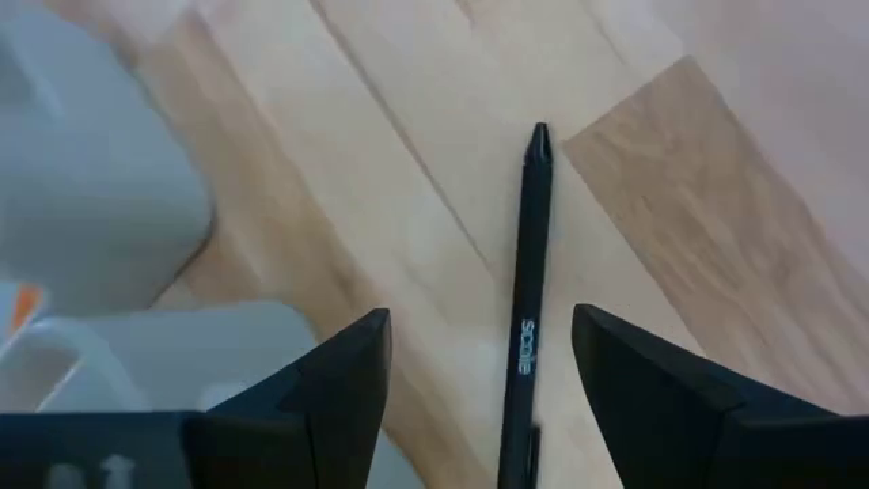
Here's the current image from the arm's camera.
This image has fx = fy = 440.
Tell me the sideways distance I'd have to cover to line up with the black pen. It's 1.8 cm to the right.
How much distance separates the camera from the black pen? About 15.4 cm from the camera.
